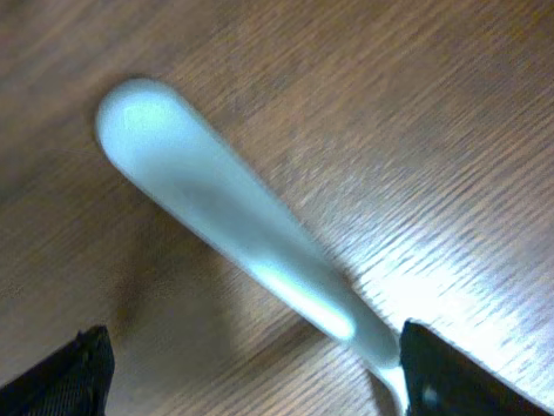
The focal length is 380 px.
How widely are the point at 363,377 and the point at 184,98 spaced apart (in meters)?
0.092

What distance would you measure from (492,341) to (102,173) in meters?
0.121

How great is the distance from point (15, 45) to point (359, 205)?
0.094 metres

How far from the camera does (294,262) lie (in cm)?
9.5

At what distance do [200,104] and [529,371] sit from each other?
0.415 ft

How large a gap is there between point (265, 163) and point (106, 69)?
0.045m

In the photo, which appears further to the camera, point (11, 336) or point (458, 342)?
point (458, 342)

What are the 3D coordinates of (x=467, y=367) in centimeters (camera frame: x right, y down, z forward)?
(3.6, 3.0, 7.4)

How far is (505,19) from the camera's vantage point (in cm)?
10.8

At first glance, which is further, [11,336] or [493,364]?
[493,364]

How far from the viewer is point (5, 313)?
0.296 feet

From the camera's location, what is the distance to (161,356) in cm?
10.0

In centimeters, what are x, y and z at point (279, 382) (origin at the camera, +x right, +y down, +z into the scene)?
(0.1, 4.9, 10.7)

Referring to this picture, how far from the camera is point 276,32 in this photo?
3.76 inches

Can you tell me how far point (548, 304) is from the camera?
121mm

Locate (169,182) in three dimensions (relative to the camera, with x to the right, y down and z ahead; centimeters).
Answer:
(-2.5, -0.6, 8.7)

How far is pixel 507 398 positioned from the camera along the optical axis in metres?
0.064

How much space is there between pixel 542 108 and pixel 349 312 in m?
0.080

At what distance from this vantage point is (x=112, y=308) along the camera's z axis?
9.6cm

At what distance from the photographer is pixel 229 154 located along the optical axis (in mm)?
93
